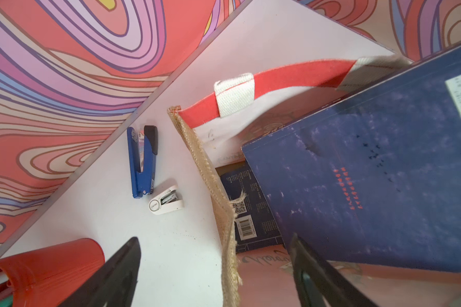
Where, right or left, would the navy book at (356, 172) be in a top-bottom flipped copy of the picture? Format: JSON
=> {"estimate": "right"}
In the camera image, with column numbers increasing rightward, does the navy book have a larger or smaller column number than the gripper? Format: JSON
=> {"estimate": "larger"}
